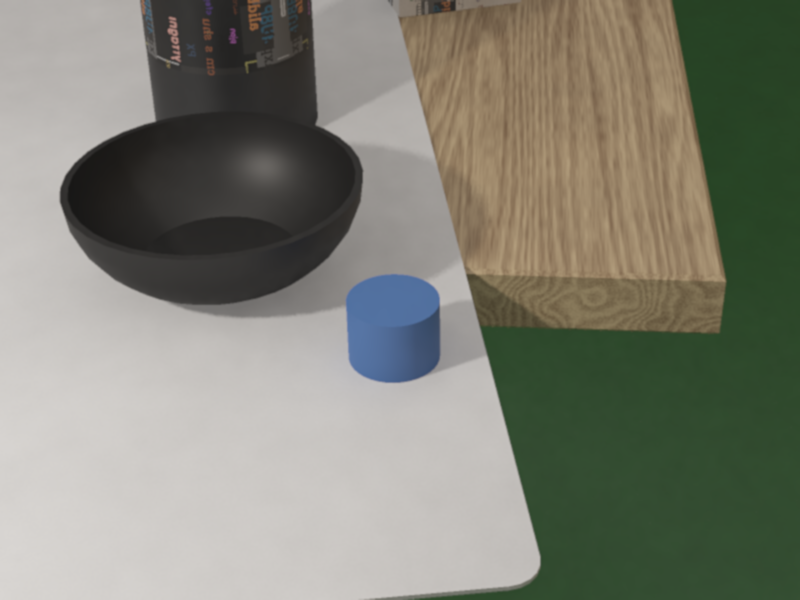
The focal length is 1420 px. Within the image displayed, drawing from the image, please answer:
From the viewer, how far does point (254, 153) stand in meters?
0.590

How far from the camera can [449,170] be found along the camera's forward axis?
62.7 cm

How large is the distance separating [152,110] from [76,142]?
4.4 cm

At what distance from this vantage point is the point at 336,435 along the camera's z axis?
1.555 feet

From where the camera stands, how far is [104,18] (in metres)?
0.772

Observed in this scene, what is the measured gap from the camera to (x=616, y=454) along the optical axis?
1.730 m

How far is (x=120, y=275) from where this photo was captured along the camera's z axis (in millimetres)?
511

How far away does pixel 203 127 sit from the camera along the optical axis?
58.8 centimetres

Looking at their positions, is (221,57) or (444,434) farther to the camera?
(221,57)

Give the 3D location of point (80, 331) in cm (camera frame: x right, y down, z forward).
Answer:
(-11.8, 1.2, 52.7)

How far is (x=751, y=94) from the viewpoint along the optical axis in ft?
8.337

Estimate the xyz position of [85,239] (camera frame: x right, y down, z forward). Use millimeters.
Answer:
(-113, -22, 510)

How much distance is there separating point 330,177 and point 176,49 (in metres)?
0.100

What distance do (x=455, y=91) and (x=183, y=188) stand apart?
6.55 inches

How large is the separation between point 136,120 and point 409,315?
23.8 centimetres

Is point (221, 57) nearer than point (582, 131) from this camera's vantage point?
Yes

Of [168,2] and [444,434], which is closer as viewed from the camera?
[444,434]
